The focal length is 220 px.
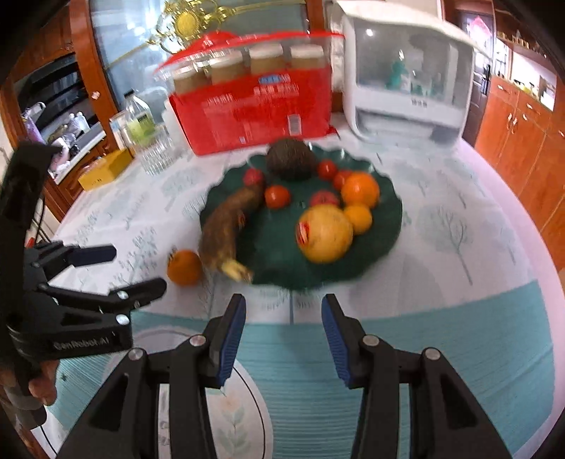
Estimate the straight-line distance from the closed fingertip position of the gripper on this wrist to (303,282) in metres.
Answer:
0.059

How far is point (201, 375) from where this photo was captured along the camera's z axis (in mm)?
62

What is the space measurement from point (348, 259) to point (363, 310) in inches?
2.00

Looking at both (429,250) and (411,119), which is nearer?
(429,250)

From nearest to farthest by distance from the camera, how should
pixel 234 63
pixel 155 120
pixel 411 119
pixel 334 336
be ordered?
pixel 334 336 → pixel 234 63 → pixel 411 119 → pixel 155 120

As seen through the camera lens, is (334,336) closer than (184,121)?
Yes

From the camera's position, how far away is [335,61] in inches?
13.42

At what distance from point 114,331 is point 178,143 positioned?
0.488 metres

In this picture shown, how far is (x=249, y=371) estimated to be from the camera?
0.528 ft

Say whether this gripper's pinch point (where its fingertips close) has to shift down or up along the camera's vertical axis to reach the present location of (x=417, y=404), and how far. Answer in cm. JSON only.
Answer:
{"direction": "down", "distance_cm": 1.9}

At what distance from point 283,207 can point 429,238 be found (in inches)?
7.43

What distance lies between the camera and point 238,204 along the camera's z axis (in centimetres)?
23.0

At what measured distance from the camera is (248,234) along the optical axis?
0.245 metres

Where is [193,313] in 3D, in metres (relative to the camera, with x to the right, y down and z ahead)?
(-0.092, 0.072, 0.199)

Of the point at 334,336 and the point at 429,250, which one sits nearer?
the point at 334,336

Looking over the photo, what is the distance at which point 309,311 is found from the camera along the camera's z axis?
0.625ft

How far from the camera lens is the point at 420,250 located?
0.212 meters

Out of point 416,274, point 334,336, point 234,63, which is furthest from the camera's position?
point 234,63

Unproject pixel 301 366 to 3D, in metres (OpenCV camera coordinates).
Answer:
(0.015, 0.104, 0.160)

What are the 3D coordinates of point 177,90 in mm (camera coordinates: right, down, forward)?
(-180, -258, 266)

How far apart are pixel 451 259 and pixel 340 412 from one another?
20.4 centimetres

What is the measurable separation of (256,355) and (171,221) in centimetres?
22.7

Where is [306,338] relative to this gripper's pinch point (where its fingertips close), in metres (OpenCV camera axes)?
(0.019, 0.047, 0.046)

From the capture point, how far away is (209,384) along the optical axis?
0.205 ft

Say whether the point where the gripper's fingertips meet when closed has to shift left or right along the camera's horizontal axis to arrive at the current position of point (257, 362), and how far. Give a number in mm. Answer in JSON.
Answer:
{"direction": "left", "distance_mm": 24}

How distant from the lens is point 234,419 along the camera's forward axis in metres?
0.134

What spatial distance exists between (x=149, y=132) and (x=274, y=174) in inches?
16.42
